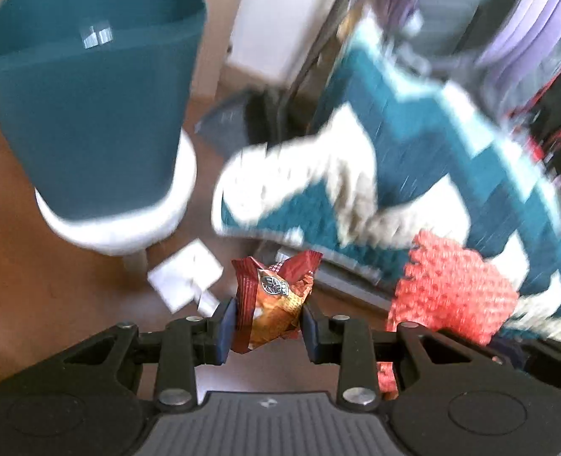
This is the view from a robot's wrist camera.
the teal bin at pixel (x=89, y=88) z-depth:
19cm
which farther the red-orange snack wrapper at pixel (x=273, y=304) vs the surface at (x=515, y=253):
The surface at (x=515, y=253)
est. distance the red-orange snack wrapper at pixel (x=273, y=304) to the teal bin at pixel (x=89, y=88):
21cm
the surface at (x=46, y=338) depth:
44cm
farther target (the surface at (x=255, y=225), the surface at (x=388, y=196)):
The surface at (x=255, y=225)
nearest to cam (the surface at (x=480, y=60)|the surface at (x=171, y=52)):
The surface at (x=171, y=52)
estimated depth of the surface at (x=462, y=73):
41cm
